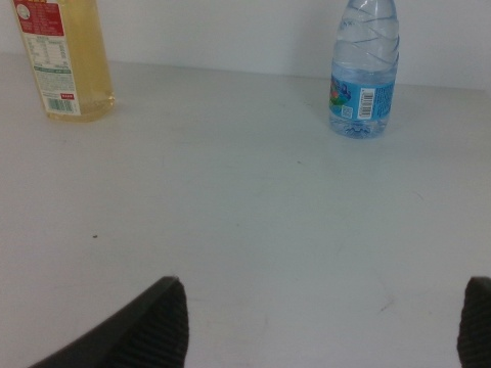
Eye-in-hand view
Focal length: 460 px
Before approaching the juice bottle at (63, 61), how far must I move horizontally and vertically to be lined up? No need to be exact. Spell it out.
left: two hundred thirty-two millimetres / up: thirty-one millimetres

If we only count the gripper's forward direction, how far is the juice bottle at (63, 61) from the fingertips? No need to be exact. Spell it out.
three hundred forty-eight millimetres

